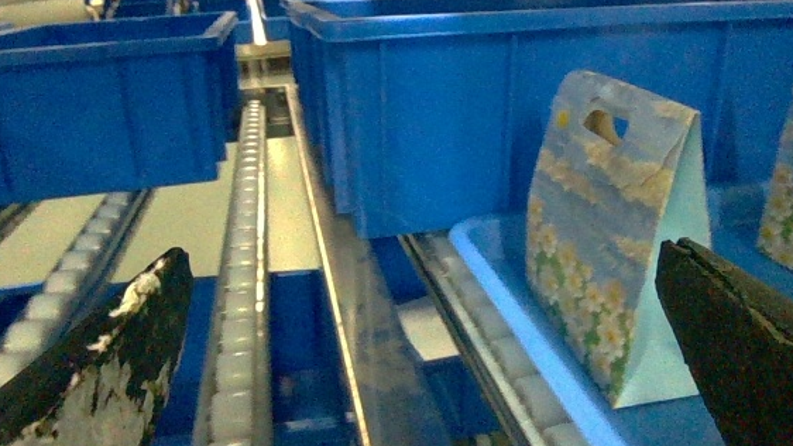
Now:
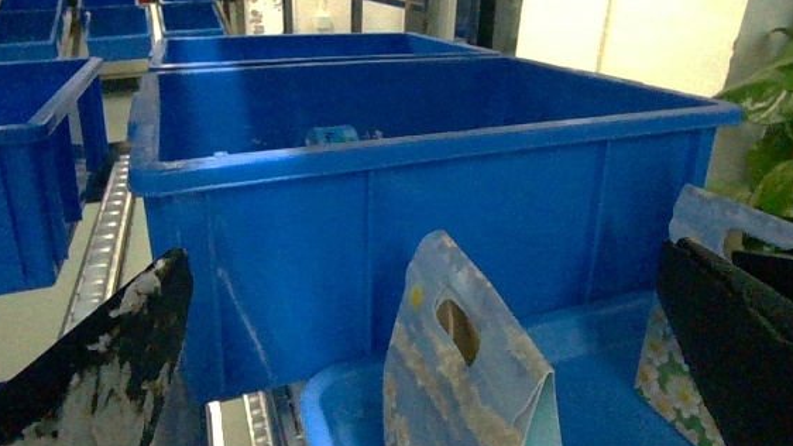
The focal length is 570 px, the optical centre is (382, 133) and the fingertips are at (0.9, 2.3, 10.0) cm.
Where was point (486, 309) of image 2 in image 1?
[633, 100]
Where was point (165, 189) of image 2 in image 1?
[348, 36]
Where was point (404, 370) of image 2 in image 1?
[550, 185]
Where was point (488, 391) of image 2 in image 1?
[638, 151]
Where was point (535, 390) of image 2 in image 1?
[682, 129]
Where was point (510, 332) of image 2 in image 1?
[656, 104]
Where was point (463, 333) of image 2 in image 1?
[610, 129]
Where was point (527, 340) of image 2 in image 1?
[672, 103]
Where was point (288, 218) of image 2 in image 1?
[444, 72]
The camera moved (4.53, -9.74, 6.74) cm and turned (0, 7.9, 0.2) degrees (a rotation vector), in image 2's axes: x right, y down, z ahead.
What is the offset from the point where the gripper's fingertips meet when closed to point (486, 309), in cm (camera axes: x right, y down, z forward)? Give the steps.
Match in image 1: (633, 100)
Lens distortion: small
With the camera's turn undone = (633, 100) rotated by (0, -7.9, -0.2) degrees = (544, 101)
Disparity in y = 101 − 309 = -208 px
Pixels from centre = 101 − 133 = -32 px
Depth = (focal length × move down − pixels from centre × move ahead) ÷ disparity = (570 × (-9.74) − (-32) × 6.74) ÷ (-208) = (-5551.8 − (-215.68)) ÷ (-208) = -5336.12 ÷ (-208) = 25.7 cm
Right of the camera = (x − centre x) × depth ÷ focal length = (486 − 382) × 25.7 ÷ 570 = 4.7 cm
Down from the camera = (y − centre y) × depth ÷ focal length = (309 − 133) × 25.7 ÷ 570 = 7.9 cm
Offset = (right, down, depth) − fingertips = (4.7, 7.9, 25.7) − (0.9, 2.3, 10.0) = (3.8, 5.6, 15.7) cm
Between the fingers? no
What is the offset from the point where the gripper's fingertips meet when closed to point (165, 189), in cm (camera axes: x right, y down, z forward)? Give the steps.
Match in image 1: (348, 36)
Lens distortion: small
With the camera's turn undone = (348, 36) rotated by (0, -7.9, -0.2) degrees = (268, 35)
Disparity in y = 35 − 189 = -154 px
Pixels from centre = 35 − 133 = -98 px
Depth = (focal length × move down − pixels from centre × move ahead) ÷ disparity = (570 × (-9.74) − (-98) × 6.74) ÷ (-154) = (-5551.8 − (-660.52)) ÷ (-154) = -4891.28 ÷ (-154) = 31.8 cm
Right of the camera = (x − centre x) × depth ÷ focal length = (165 − 382) × 31.8 ÷ 570 = -12.1 cm
Down from the camera = (y − centre y) × depth ÷ focal length = (189 − 133) × 31.8 ÷ 570 = 3.1 cm
Offset = (right, down, depth) − fingertips = (-12.1, 3.1, 31.8) − (0.9, 2.3, 10.0) = (-13.0, 0.8, 21.8) cm
Between the fingers? no
